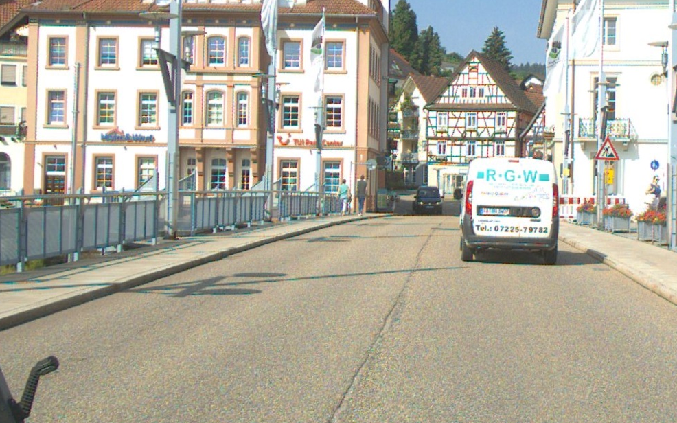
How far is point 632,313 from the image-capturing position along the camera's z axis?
39.6 ft

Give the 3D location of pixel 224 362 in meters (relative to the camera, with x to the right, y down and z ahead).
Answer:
(-0.85, 1.07, 8.54)

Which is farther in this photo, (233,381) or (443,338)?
(443,338)

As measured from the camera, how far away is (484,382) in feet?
25.6

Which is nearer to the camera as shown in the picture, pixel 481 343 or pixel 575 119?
pixel 481 343

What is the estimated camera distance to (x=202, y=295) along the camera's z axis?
43.3 feet

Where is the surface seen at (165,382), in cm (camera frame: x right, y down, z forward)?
(-116, 111, 780)

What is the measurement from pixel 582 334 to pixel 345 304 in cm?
299

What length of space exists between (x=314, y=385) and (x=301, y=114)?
56055 mm

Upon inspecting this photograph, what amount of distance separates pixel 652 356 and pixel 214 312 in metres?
4.69

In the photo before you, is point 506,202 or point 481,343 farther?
point 506,202

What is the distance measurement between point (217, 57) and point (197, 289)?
50433 millimetres

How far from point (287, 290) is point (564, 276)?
483 centimetres

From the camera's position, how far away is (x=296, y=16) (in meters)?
63.1

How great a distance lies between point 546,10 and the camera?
57.2 meters

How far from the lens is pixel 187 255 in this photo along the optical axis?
18217 mm

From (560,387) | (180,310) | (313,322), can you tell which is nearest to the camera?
(560,387)

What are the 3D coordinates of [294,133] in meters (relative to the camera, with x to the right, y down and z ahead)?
(-2.43, -4.20, 63.28)

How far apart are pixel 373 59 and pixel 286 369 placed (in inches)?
2336

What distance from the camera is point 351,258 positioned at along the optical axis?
1921cm

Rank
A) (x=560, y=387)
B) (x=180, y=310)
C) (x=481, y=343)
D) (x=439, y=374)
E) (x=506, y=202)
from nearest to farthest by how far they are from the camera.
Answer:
(x=560, y=387)
(x=439, y=374)
(x=481, y=343)
(x=180, y=310)
(x=506, y=202)

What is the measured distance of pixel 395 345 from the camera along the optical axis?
9.50m

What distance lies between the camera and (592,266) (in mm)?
18605
